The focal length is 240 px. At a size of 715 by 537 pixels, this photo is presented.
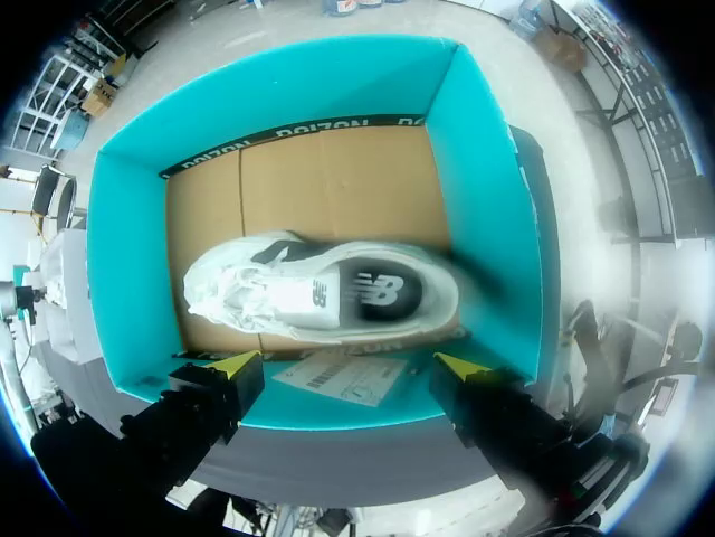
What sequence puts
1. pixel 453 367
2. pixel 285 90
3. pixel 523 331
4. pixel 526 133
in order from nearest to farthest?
pixel 453 367, pixel 523 331, pixel 285 90, pixel 526 133

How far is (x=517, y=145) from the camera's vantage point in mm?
272

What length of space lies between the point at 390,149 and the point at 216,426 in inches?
12.06

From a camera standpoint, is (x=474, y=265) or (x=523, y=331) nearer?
(x=523, y=331)

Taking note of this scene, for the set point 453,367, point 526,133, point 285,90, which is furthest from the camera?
point 526,133

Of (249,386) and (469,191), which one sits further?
(469,191)

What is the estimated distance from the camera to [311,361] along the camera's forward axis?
23.2 centimetres

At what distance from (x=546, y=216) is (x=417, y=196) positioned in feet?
0.762

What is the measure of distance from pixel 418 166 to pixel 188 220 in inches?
12.66

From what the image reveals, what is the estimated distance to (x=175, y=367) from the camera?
224mm

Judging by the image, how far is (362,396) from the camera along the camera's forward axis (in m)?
0.158

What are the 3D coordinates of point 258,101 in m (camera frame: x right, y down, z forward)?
(-0.092, -0.170, 0.181)

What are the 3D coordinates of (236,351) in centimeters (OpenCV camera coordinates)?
(-15.3, 11.0, 27.9)

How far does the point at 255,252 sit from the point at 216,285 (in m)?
0.052

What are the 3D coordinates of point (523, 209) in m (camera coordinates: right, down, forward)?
(0.119, -0.041, 0.126)

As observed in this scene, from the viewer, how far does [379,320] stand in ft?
0.722

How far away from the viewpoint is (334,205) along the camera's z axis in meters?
0.270

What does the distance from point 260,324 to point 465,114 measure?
26.2 cm

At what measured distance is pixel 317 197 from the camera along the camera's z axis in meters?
0.270

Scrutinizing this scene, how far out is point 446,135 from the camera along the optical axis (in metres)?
0.212

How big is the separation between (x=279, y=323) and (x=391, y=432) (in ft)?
0.819

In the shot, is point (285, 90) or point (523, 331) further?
point (285, 90)

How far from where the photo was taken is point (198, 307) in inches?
7.66
